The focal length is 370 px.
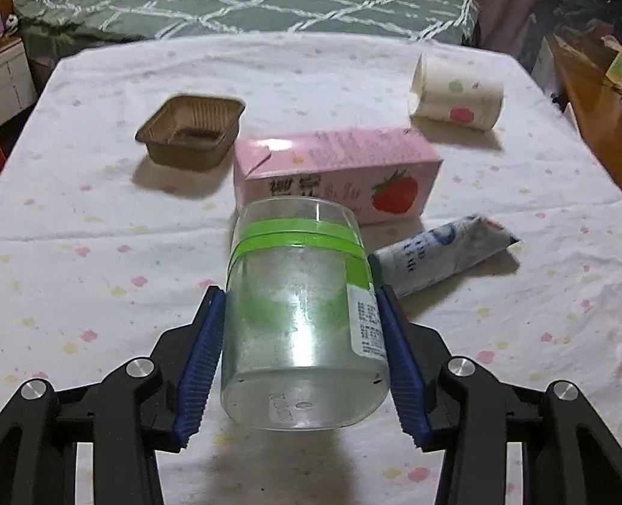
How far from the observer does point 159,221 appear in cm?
22.4

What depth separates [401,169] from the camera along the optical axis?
208mm

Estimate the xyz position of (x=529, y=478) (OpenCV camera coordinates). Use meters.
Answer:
(0.048, 0.052, 0.060)

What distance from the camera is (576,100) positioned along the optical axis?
0.924 m

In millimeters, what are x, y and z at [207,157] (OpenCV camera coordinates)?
(-73, -65, 245)

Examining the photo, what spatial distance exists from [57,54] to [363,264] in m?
1.687

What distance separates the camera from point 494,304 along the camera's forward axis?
0.208m

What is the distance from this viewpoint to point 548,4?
1543 millimetres

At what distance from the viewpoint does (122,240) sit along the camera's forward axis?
211mm

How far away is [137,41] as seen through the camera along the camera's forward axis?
0.938m

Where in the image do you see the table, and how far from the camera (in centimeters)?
(57, 232), 20.8 centimeters

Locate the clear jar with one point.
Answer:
[301,323]

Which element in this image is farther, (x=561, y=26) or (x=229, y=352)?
(x=561, y=26)

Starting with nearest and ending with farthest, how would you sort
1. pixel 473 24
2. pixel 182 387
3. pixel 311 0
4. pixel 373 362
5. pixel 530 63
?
pixel 182 387 < pixel 373 362 < pixel 311 0 < pixel 473 24 < pixel 530 63

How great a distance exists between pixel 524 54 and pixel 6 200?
10.016ft

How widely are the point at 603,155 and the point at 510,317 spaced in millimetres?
859

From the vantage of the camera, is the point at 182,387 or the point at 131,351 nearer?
the point at 182,387

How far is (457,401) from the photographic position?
7.5 centimetres

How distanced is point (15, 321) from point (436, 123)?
1.241ft
